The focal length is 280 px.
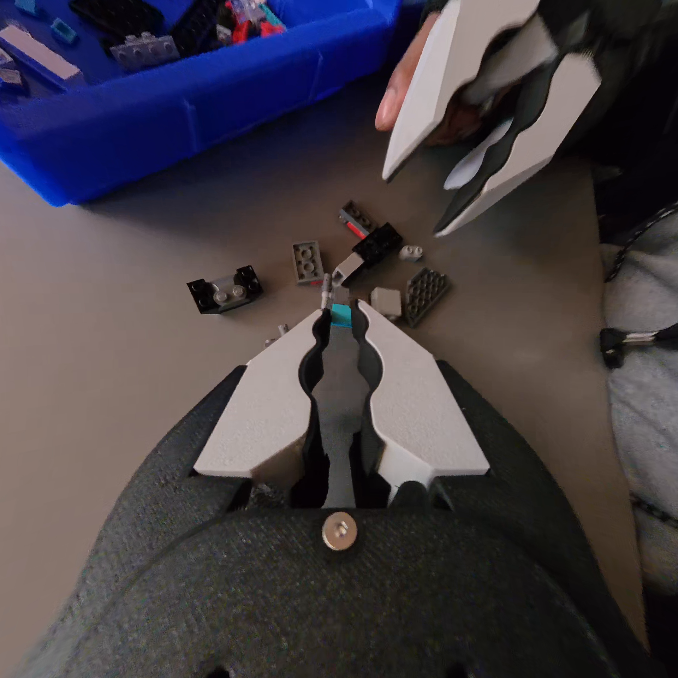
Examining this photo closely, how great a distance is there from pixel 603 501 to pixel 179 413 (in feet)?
0.92

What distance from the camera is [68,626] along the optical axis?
0.04m

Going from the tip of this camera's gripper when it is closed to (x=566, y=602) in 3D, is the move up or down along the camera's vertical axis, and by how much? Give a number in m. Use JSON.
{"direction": "down", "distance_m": 0.055}

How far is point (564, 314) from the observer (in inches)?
9.34

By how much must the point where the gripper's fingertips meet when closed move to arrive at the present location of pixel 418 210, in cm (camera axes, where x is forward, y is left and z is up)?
(5.7, -5.8, 7.9)

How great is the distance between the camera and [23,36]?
0.14 m

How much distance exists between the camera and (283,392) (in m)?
0.08

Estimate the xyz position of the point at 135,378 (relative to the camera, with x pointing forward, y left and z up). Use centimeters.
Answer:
(12.6, 9.1, -1.8)

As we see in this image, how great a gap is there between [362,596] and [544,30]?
0.23 m

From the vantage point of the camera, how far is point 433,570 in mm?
45

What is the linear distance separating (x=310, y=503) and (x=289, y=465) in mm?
83

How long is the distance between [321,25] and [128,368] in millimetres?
192

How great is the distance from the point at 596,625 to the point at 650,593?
0.26 m

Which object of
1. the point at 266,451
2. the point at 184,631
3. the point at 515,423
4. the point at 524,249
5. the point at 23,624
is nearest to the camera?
the point at 184,631

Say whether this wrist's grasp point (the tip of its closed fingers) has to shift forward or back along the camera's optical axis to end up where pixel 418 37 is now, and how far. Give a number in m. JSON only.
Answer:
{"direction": "back", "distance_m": 0.019}

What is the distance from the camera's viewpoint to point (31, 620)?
0.10 meters

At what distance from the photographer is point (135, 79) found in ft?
0.34

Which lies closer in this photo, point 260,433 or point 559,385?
point 260,433

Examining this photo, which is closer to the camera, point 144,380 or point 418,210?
point 144,380

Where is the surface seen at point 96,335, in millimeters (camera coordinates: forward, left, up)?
(125, 107, 2)

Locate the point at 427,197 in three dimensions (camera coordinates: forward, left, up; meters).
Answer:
(0.216, -0.068, 0.108)

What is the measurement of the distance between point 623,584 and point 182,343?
31.4 centimetres

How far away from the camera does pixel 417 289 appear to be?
0.18m

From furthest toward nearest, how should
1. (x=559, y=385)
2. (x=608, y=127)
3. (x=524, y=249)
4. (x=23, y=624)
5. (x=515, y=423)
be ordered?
(x=608, y=127) > (x=524, y=249) > (x=559, y=385) > (x=515, y=423) > (x=23, y=624)

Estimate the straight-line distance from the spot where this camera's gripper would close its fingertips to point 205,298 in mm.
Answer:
66

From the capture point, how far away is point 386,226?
7.38 inches
